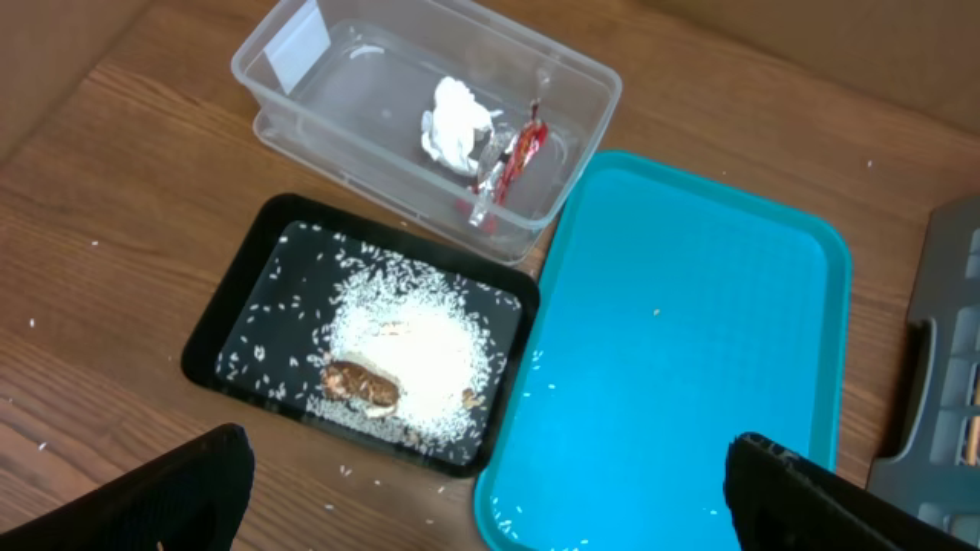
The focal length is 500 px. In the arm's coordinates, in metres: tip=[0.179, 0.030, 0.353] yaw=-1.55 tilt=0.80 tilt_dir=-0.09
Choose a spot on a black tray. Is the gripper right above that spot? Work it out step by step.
Black tray: at (291, 215)
Going straight down, the gripper lands at: (443, 452)
Gap right in the image ≈ -0.156 m
Gap up in the image ≈ 0.217 m
Image right, in the arm's axes = (cos(yaw), sin(yaw)) = (cos(-1.55), sin(-1.55)) = (0.021, -1.000)
Image up, in the arm's axes = (-sin(yaw), cos(yaw)) = (1.000, 0.021)
Move = gap right × image right + gap up × image up = -0.156 × (0.021, -1.000) + 0.217 × (1.000, 0.021) = (0.214, 0.161) m
New position = tip + move = (0.179, 0.030) + (0.214, 0.161) = (0.393, 0.191) m
Distance to move = √(0.214² + 0.161²) = 0.268 m
Lined up (within 0.02 m)? 0.268 ≥ 0.02, so no
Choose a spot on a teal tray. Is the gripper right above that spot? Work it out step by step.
Teal tray: at (685, 346)
Going straight down, the gripper lands at: (443, 452)
Gap right in the image ≈ 0.230 m
Gap up in the image ≈ 0.098 m
Image right, in the arm's axes = (cos(yaw), sin(yaw)) = (cos(-1.55), sin(-1.55)) = (0.021, -1.000)
Image up, in the arm's axes = (-sin(yaw), cos(yaw)) = (1.000, 0.021)
Move = gap right × image right + gap up × image up = 0.230 × (0.021, -1.000) + 0.098 × (1.000, 0.021) = (0.103, -0.228) m
New position = tip + move = (0.179, 0.030) + (0.103, -0.228) = (0.282, -0.198) m
Distance to move = √(0.103² + (-0.228)²) = 0.250 m
Lined up (within 0.02 m)? 0.250 ≥ 0.02, so no
